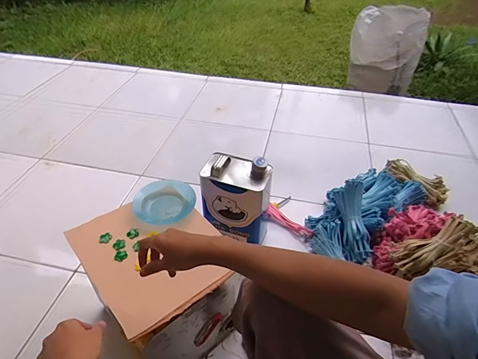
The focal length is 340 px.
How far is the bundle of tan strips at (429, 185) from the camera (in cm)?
112.6
